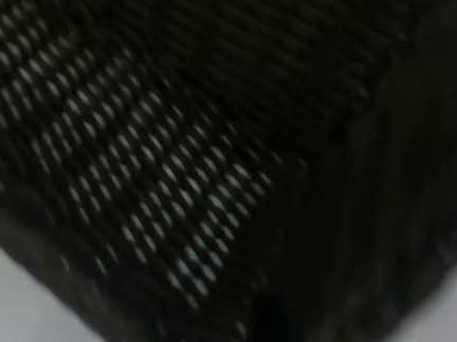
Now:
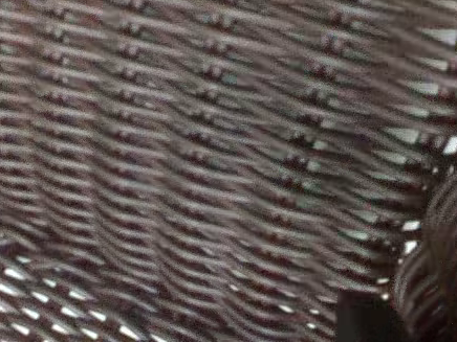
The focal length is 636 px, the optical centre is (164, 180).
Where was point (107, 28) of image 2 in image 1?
out of view
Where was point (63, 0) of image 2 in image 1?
out of view
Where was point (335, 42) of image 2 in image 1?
out of view
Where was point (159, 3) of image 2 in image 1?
out of view
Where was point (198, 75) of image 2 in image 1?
out of view
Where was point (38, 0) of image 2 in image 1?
out of view
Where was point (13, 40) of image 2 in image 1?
out of view
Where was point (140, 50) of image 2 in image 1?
out of view
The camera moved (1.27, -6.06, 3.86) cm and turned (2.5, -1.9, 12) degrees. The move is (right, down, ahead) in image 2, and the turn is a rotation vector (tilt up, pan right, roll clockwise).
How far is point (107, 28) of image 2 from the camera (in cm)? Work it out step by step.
Same point in image 1: out of view, so can't triangulate
Estimated depth ≈ 17.6 cm
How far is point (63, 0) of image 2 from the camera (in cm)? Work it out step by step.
Same point in image 1: out of view, so can't triangulate
Estimated depth ≈ 17.9 cm
